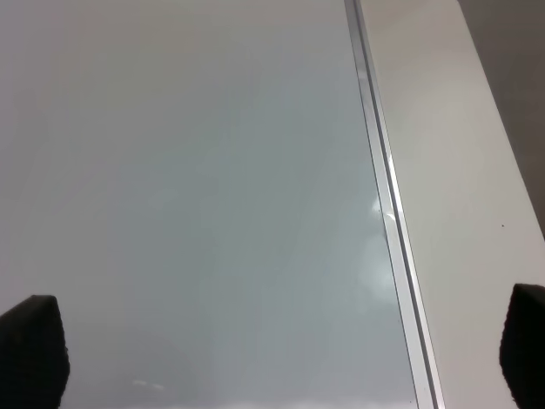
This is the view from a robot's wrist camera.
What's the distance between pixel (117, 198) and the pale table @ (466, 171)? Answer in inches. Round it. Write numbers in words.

twelve inches

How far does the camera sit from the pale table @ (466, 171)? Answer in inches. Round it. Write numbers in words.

nineteen inches

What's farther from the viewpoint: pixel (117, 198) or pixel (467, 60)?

pixel (467, 60)

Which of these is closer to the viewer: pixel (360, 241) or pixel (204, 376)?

pixel (204, 376)

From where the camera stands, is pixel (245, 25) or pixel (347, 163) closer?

pixel (347, 163)

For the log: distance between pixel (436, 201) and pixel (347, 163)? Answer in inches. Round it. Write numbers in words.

three inches

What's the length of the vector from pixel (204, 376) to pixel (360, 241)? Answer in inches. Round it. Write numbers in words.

seven inches

